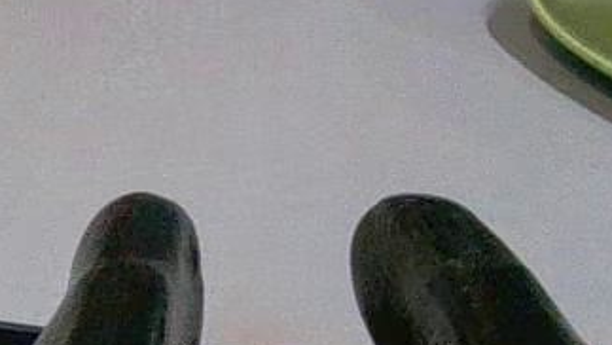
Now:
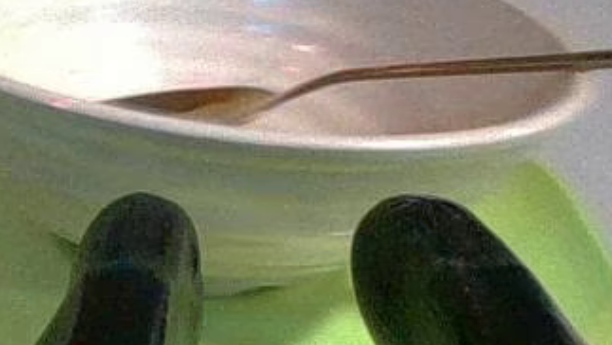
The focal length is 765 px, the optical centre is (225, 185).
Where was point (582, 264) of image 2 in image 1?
out of view
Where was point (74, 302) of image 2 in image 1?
on the gripper
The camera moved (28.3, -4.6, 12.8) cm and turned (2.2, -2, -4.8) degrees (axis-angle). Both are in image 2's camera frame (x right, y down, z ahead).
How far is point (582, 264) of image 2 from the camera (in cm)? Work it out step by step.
Same point in image 1: out of view, so can't triangulate
Estimated depth ≈ 19.5 cm
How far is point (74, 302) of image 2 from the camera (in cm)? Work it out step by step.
Same point in image 1: it moves with the camera, so can't triangulate
Estimated depth ≈ 7.5 cm
